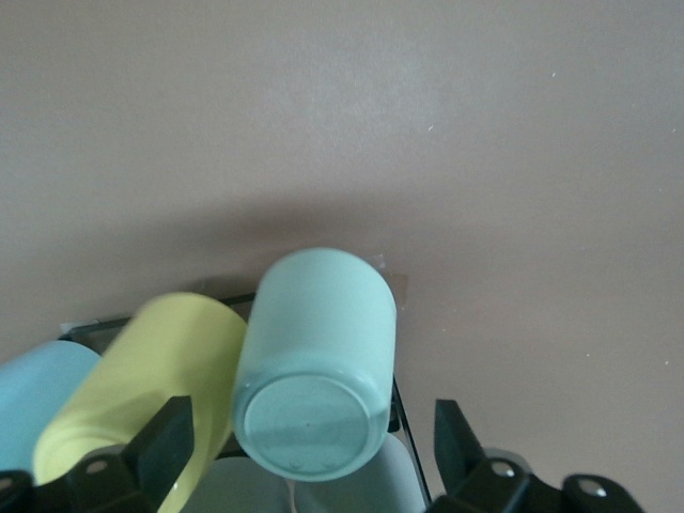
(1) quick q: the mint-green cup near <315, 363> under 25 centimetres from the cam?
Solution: Yes
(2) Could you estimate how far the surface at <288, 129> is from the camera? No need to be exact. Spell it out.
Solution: Twenty-seven centimetres
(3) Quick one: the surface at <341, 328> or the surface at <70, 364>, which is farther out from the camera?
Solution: The surface at <70, 364>
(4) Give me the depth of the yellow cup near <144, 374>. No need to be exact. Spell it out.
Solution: Seventeen centimetres
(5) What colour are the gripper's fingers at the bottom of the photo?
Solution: Black
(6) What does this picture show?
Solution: Several pastel-coloured plastic cups sit in a dark-framed rack or holder against a plain greyish-beige surface, with black gripper fingers at the bottom edge.
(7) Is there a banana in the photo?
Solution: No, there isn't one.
